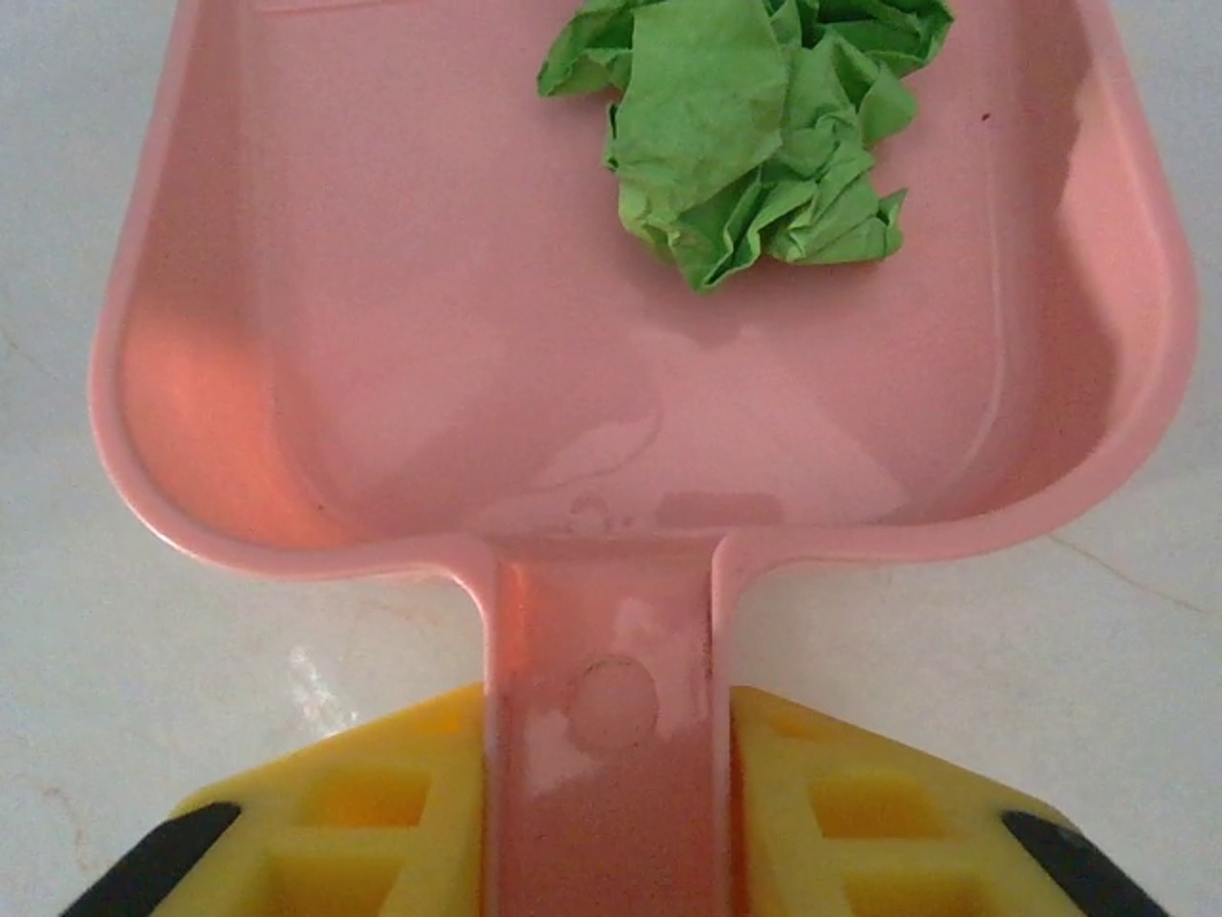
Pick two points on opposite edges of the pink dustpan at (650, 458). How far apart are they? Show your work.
Real span ≈ 12.1 cm
Edge pixels: (102, 458), (1144, 458)
Apparent span = 1144 - 102 = 1042 px
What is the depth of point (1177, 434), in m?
0.108
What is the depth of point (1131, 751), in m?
0.101
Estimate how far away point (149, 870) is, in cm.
6.0
